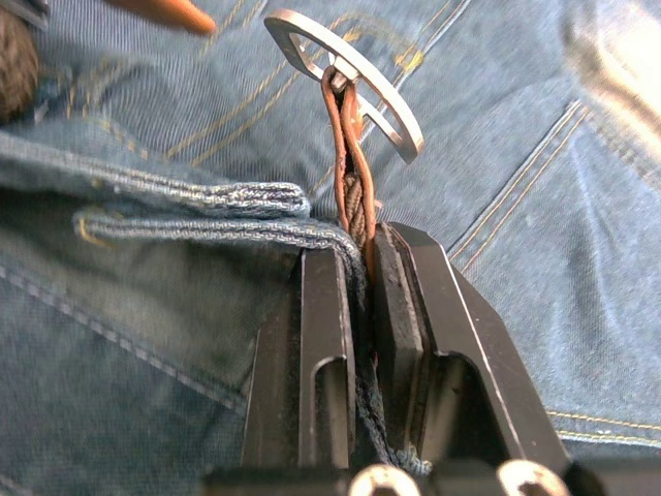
<question>How far away does the buckle at (346, 78) sit from the point where this was shot? Roughly is fine. Tell me briefly.</question>
<answer>About 4 in.</answer>
<question>Can you tell me whether the point at (265, 95) or the point at (300, 18) is closer to the camera? Answer in a sentence.</question>
<answer>The nearer one is the point at (300, 18).</answer>
<question>From where the camera stands, is the point at (397, 329) or the point at (392, 235) closer? Answer in a sentence.</question>
<answer>The closer one is the point at (397, 329).</answer>
<question>I'm trying to figure out if the point at (434, 362) or the point at (571, 233) is closer to the camera. Which? Tell me briefly.</question>
<answer>Going with the point at (434, 362).</answer>
<question>How far is the point at (104, 389) from me, looking through this camera? Roughly is fine. Tell me briefly.</question>
<answer>Roughly 4 in from the viewpoint.</answer>
